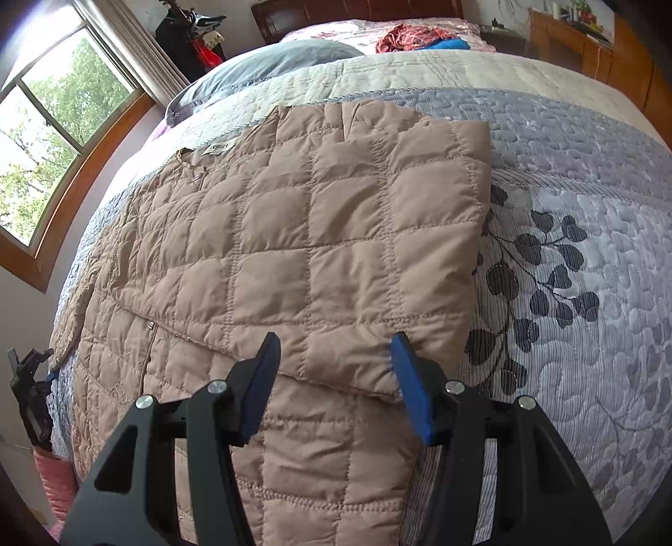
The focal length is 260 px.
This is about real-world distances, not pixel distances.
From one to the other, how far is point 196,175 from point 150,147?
0.501 m

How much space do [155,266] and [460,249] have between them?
10.42 inches

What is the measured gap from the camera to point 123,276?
0.787ft

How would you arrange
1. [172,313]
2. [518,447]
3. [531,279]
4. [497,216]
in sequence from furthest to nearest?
1. [172,313]
2. [497,216]
3. [531,279]
4. [518,447]

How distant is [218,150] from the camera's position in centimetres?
27.5

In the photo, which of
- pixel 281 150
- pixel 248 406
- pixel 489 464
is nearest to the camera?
pixel 248 406

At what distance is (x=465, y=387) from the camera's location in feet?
0.243

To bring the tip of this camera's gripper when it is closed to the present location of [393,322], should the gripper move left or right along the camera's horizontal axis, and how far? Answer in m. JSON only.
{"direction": "right", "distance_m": 0.026}

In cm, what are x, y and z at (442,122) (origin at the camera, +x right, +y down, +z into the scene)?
(7.8, -11.5, 15.7)

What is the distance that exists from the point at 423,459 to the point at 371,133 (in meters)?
0.231

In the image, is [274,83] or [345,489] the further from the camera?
[274,83]

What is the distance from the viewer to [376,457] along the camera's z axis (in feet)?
0.348

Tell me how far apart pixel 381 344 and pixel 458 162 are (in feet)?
0.402

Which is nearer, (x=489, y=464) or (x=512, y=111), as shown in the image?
(x=489, y=464)

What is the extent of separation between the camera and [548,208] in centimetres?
14.2

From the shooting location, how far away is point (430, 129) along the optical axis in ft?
0.517

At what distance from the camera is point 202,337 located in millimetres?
159

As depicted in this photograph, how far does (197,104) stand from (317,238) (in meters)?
0.947

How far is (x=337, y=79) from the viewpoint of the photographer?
0.306m

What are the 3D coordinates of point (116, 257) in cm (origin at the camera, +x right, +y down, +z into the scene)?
(-30.5, -2.6, 25.7)

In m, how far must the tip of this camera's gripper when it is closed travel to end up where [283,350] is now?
0.032

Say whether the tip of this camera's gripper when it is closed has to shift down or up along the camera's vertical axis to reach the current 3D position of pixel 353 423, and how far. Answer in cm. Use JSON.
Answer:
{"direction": "down", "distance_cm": 3.8}

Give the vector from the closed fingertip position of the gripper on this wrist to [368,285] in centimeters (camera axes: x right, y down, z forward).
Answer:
(1.5, -3.2, 0.4)

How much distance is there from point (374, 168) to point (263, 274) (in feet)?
0.339

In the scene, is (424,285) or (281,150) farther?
(281,150)

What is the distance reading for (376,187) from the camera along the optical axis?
158 millimetres

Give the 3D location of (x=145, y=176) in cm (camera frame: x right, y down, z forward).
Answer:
(-40.4, -20.8, 39.8)
